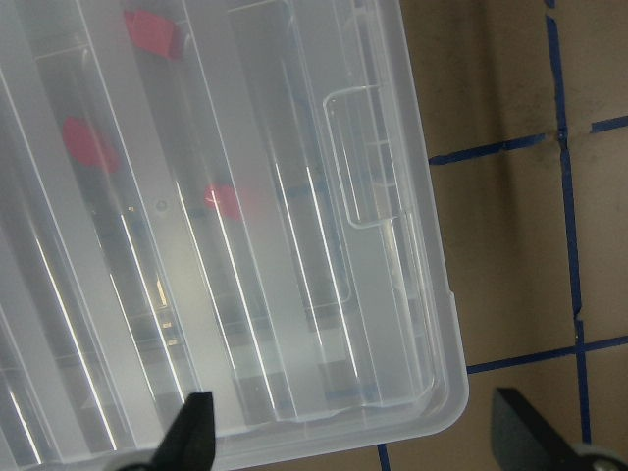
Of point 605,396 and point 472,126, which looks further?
point 605,396

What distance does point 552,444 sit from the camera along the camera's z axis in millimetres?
112

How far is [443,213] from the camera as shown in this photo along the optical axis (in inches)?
18.75

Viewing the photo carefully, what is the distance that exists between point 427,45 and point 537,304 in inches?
11.76

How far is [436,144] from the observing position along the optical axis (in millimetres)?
460

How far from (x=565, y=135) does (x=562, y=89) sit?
45mm

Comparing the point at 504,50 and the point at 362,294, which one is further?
the point at 504,50

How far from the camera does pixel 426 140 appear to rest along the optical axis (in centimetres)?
45.9

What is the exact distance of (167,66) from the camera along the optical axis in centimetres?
39.6

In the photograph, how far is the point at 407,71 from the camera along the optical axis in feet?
0.914

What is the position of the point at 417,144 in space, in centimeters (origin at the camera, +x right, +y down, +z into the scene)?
(6.1, -5.5, 28.5)

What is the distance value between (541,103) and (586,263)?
0.586ft

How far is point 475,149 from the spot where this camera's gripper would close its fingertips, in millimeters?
364

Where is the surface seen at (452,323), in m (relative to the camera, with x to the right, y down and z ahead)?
(0.091, 0.062, 0.311)

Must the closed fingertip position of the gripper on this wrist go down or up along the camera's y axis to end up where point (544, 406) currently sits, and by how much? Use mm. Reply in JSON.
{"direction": "down", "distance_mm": 143}

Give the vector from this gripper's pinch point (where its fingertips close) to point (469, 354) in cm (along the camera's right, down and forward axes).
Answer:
(15.8, 7.8, 35.2)

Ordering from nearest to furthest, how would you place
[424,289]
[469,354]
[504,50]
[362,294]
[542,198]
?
[424,289] → [362,294] → [504,50] → [542,198] → [469,354]

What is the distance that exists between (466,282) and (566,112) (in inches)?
7.83

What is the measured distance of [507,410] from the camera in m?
0.133

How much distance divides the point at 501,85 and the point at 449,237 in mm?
160

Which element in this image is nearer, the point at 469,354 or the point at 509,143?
the point at 509,143

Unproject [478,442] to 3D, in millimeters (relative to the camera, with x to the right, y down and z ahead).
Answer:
(188, 249, 537)

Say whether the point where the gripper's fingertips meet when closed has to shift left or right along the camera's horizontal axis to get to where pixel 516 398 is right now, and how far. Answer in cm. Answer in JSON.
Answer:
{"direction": "right", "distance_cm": 4.8}

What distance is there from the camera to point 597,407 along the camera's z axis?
0.526m

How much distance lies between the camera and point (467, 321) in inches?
19.79

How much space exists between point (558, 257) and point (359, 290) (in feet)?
0.897

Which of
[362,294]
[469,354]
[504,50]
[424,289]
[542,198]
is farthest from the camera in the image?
[469,354]
